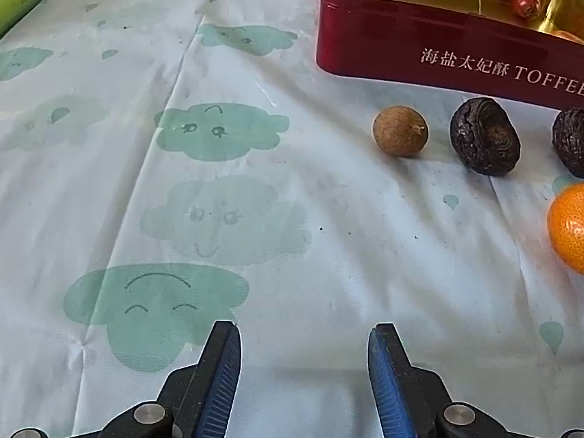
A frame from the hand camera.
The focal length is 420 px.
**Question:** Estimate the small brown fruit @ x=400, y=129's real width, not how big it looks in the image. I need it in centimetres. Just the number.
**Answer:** 2.5

